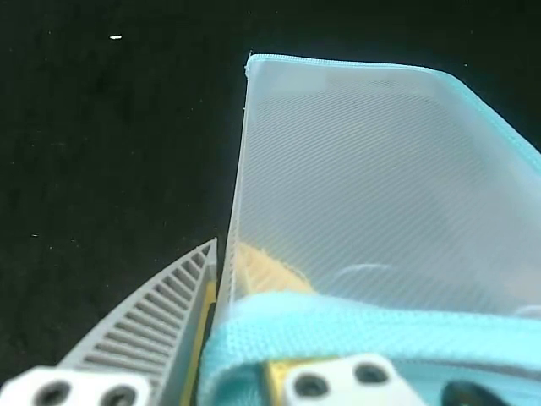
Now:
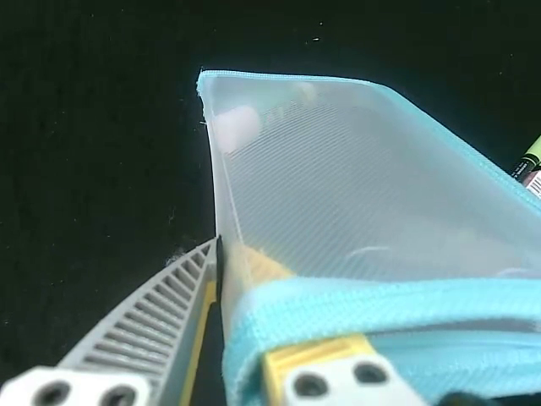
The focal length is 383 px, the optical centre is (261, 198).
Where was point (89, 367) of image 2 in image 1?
on the gripper
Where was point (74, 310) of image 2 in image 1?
hidden
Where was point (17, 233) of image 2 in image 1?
[140, 197]
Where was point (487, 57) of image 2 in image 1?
out of view
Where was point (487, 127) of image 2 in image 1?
out of view
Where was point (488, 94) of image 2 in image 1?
out of view
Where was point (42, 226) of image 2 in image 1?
[164, 196]
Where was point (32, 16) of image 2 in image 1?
out of view
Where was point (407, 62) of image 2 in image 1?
out of view
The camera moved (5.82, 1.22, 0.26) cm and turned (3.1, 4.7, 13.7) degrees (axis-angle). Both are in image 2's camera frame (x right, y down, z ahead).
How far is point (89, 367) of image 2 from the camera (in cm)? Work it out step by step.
In image 1: it moves with the camera, so can't triangulate
Depth by eye ≈ 7.6 cm
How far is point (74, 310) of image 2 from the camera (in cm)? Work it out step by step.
In image 1: hidden, so can't triangulate
Depth by eye ≈ 24.5 cm
